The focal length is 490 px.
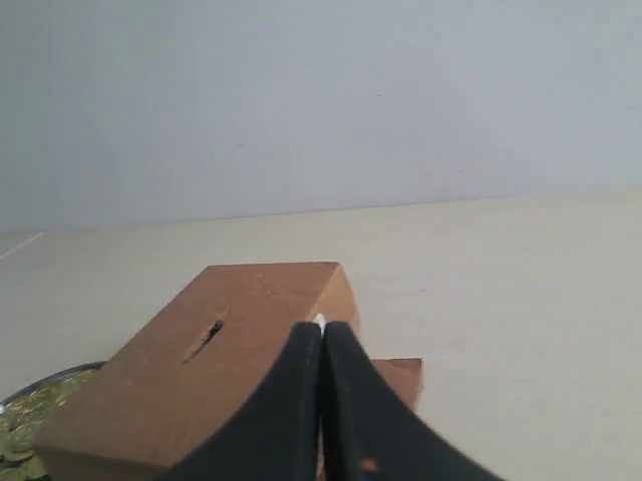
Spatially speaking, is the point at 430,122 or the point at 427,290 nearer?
the point at 427,290

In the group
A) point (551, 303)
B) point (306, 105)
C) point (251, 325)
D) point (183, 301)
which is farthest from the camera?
point (306, 105)

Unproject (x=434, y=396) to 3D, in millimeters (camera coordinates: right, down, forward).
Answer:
(91, 139, 394)

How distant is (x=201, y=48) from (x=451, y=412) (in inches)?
23.62

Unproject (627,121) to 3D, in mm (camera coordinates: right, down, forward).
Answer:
(367, -119, 594)

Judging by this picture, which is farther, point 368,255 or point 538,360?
point 368,255

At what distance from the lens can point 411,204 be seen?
738 mm

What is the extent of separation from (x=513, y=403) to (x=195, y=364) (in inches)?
9.20

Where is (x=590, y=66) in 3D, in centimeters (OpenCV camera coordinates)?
(31.4, -18.0, 57.8)

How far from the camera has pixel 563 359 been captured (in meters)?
0.40

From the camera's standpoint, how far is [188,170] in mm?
849

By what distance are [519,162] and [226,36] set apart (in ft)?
1.45

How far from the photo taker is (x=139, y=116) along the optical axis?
0.83 metres

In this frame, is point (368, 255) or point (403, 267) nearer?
point (403, 267)

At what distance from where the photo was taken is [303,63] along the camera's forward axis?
0.69m

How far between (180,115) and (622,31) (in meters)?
0.61

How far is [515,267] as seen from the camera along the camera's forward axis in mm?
531

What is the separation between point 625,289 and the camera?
459mm

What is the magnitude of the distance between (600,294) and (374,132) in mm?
360

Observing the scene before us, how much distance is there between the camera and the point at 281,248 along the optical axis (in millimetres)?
706

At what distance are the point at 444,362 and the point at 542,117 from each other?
36.2 cm

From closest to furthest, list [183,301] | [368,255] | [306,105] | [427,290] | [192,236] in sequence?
[183,301] → [427,290] → [368,255] → [306,105] → [192,236]

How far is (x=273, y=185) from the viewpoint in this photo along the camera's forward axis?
0.81 meters
